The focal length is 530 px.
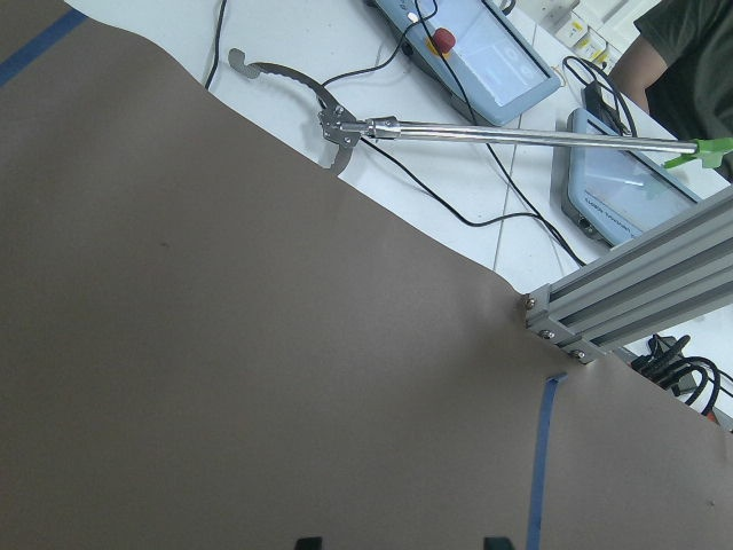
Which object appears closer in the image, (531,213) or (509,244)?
(509,244)

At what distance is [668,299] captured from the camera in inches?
13.46

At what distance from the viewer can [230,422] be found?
271 millimetres

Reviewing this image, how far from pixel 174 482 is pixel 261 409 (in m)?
0.054

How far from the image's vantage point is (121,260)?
0.279 m

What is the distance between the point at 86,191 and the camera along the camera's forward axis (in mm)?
285

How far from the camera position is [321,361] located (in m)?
0.311

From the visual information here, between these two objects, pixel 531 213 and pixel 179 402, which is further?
pixel 531 213

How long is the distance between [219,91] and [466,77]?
1.060ft

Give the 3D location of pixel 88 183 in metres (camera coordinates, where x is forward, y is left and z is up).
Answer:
(0.288, 0.150, 0.051)

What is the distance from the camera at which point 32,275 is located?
0.834 feet

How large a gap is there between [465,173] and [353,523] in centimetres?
45.7

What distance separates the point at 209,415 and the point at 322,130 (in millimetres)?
336

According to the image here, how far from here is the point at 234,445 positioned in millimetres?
266

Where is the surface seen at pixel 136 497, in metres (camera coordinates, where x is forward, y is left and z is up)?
(0.236, 0.102, -0.098)

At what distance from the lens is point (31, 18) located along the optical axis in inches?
12.35

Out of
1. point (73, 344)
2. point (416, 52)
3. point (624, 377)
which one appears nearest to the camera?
point (73, 344)

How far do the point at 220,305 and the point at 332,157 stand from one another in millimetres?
280

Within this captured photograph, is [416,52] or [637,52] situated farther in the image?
[637,52]

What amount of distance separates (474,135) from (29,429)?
1.697 feet

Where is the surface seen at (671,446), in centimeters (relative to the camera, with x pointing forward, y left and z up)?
(43.7, -25.1, -13.9)

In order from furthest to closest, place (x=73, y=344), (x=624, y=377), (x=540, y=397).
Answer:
(x=624, y=377), (x=540, y=397), (x=73, y=344)

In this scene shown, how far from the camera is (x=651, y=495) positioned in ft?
1.310
